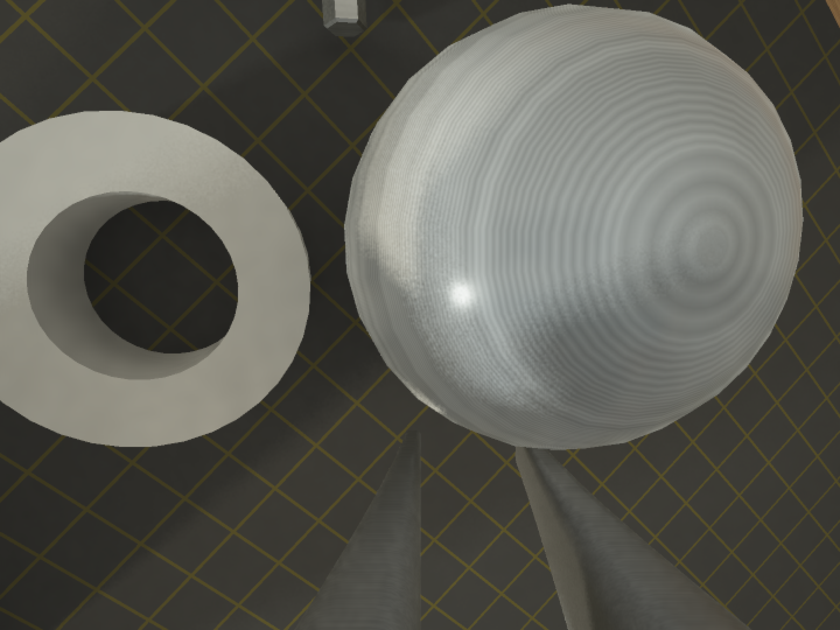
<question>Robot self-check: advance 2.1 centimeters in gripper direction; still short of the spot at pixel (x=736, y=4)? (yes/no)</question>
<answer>Yes.</answer>
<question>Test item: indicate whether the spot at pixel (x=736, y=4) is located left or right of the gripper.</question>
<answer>For the spot at pixel (x=736, y=4), it's right.</answer>
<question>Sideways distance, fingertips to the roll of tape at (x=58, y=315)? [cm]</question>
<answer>My estimate is 7.4 centimeters left.</answer>
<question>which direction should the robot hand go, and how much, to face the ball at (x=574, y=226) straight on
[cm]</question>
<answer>Correction is 0.5 centimeters right and 4.9 centimeters up.</answer>
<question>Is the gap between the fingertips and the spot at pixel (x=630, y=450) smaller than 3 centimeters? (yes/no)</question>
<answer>No.</answer>
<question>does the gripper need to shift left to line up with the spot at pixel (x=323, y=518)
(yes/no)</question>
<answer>Yes.</answer>
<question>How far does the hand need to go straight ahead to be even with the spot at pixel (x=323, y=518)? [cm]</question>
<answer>Roughly 0.7 centimeters ahead of the tips.</answer>
